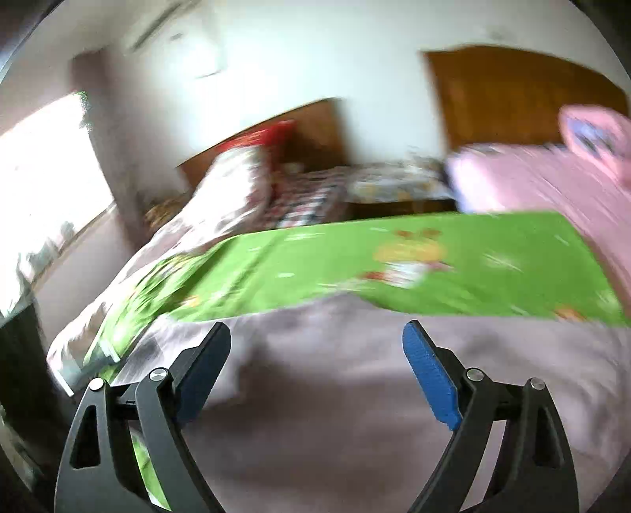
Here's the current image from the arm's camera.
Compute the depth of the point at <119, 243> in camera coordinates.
171.0 centimetres.

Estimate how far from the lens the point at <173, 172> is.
196.7 centimetres.

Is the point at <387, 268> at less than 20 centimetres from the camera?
No.

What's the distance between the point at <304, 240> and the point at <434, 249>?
25.7 centimetres.

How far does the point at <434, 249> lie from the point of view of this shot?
34.7 centimetres.

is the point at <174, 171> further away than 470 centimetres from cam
No.

